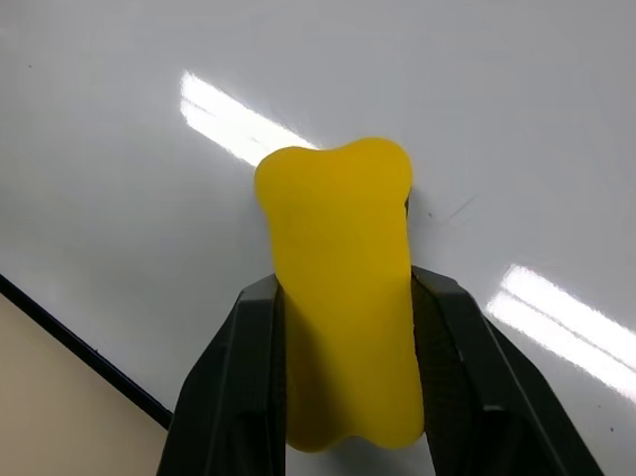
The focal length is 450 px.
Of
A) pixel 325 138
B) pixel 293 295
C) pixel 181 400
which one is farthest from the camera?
pixel 325 138

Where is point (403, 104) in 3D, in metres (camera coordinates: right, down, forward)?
(0.024, -0.037, 0.124)

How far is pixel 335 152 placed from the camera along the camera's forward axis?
0.097m

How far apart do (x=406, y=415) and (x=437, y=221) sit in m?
0.052

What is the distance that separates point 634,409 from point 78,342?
0.143 meters

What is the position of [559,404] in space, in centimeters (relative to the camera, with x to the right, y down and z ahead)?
(3.5, 2.4, 6.5)

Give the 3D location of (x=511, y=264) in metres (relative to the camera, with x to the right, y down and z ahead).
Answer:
(0.050, 0.007, 0.115)

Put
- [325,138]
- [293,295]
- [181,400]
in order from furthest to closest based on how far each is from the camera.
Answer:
[325,138], [293,295], [181,400]

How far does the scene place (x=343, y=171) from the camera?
0.096 metres

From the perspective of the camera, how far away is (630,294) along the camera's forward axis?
110 mm

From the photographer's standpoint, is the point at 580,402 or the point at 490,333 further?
the point at 580,402

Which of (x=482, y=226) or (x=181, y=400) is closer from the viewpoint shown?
(x=181, y=400)

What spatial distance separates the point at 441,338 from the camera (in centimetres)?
7.4

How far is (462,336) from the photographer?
70 millimetres

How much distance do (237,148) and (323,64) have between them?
0.034 m

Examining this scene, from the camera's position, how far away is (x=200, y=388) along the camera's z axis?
0.065 metres

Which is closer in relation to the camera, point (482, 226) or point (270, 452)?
point (270, 452)

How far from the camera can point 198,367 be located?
0.224ft

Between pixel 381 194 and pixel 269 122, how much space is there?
0.049 m

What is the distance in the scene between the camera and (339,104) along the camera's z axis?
0.126m

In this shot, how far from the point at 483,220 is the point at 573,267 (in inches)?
0.97

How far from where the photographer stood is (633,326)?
0.109 meters

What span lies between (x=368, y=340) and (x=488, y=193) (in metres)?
0.055
